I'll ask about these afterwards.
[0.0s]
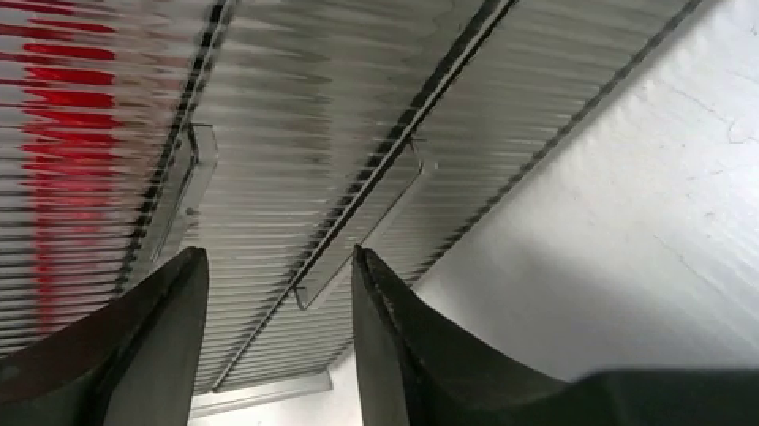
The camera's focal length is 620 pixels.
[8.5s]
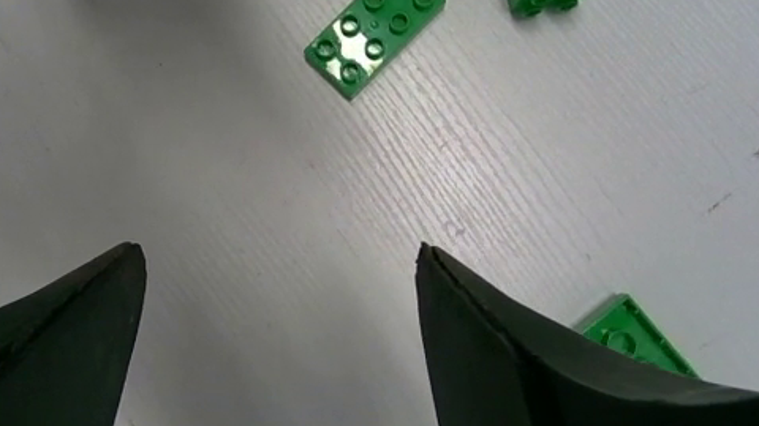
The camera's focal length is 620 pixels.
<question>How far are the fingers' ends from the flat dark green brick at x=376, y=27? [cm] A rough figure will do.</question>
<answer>About 17 cm</answer>
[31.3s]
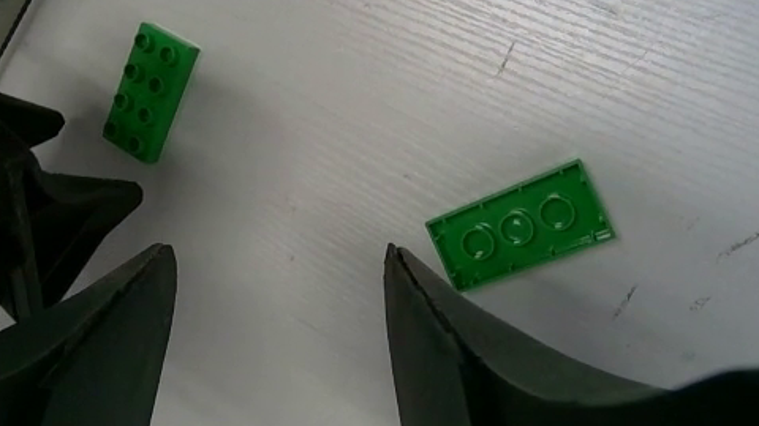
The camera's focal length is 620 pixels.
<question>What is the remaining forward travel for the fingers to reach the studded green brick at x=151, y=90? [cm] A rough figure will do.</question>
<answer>About 15 cm</answer>
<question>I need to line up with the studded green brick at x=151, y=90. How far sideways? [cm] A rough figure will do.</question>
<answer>Left: 7 cm</answer>
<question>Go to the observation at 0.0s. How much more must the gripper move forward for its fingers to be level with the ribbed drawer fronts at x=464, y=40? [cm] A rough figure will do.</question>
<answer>About 2 cm</answer>
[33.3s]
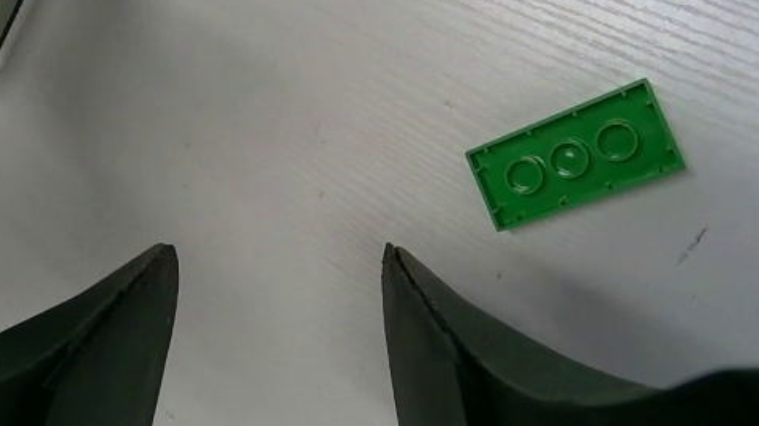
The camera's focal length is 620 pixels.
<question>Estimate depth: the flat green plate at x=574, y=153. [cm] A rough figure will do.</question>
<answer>About 21 cm</answer>
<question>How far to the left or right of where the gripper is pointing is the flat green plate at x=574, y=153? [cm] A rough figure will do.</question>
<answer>Right: 10 cm</answer>
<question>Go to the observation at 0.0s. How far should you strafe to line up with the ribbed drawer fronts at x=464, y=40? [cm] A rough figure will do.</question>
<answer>Right: 4 cm</answer>
